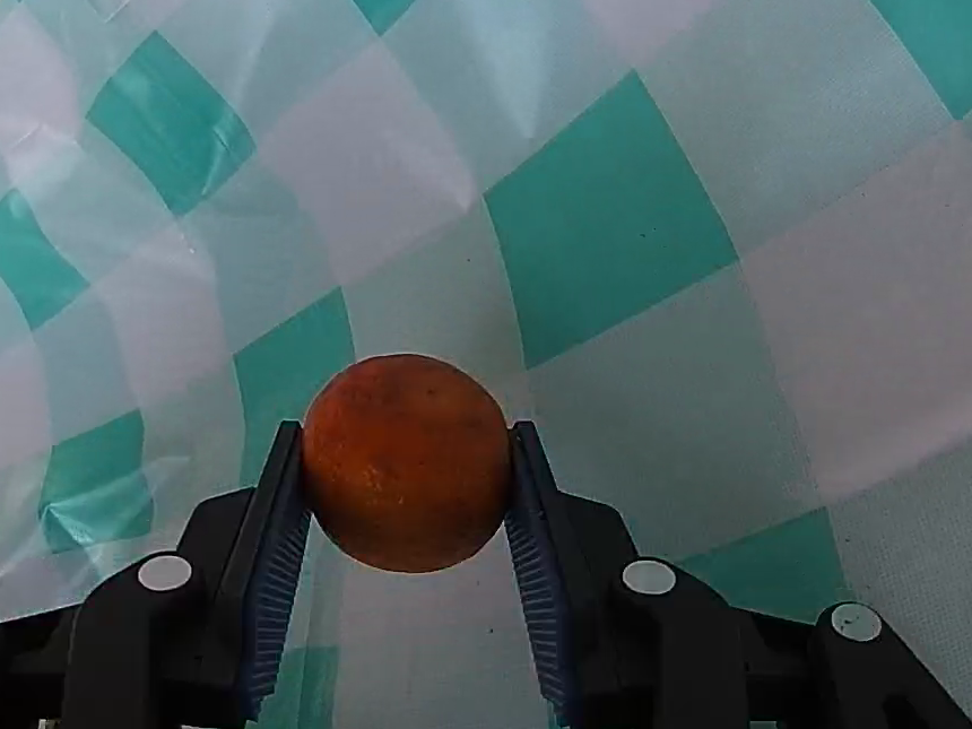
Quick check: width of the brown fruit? ~3.3 cm
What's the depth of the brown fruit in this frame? ~10.3 cm
